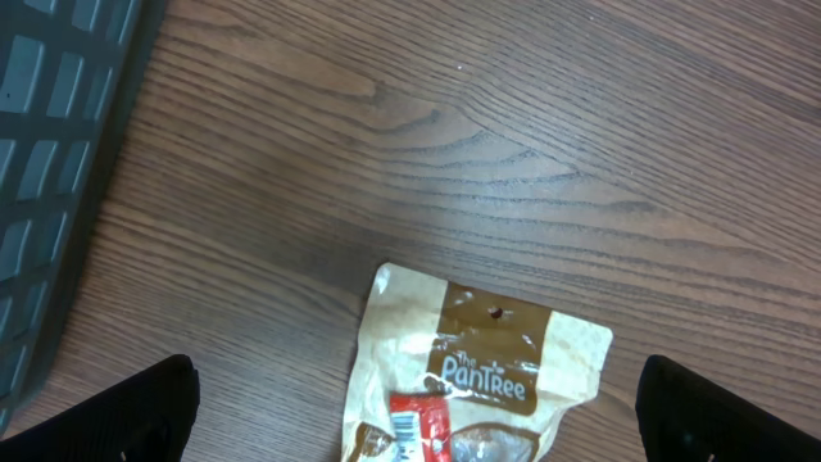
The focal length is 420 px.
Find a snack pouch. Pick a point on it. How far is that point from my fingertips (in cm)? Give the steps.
Where the fingertips would meet: pixel (407, 379), depth ≈ 9.5 cm
Snack pouch: pixel (480, 363), depth ≈ 24.9 cm
Ahead = object depth - fingertip depth = 24.9 - 9.5 = 15.4 cm
Right of the fingertips ≈ 4.2 cm
Down from the fingertips ≈ 4.5 cm
Distance = √(ahead² + right² + down²) = √(15.4² + 4.2² + 4.5²) = 16.6 cm
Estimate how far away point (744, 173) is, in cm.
25.8
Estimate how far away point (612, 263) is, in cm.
26.3
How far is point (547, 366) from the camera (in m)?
0.26
